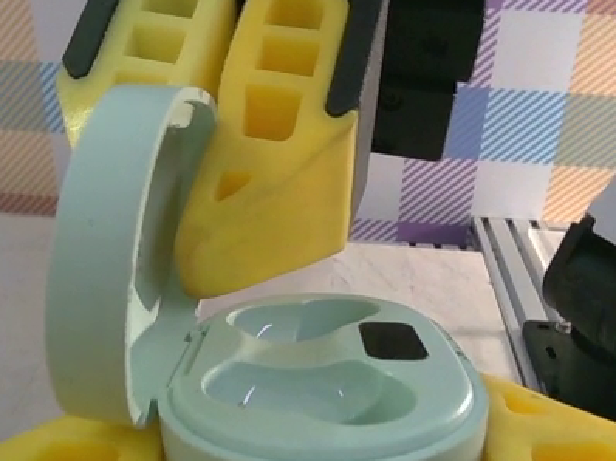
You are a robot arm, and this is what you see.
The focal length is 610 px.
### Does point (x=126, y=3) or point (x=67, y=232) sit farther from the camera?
point (x=126, y=3)

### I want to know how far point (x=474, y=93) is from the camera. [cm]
68.0

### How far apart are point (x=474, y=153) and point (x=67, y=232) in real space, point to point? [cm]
69.4

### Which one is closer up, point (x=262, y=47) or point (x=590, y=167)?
point (x=262, y=47)

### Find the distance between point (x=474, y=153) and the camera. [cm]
71.4

